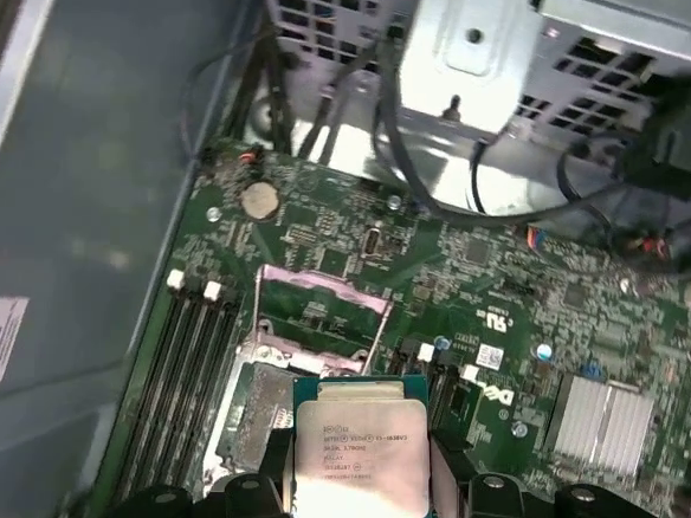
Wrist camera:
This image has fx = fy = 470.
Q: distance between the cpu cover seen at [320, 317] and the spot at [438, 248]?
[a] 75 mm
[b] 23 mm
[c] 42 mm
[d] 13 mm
[a]
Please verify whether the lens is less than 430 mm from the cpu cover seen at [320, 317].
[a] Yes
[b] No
[a]
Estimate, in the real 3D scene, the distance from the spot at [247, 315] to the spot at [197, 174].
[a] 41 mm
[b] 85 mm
[b]
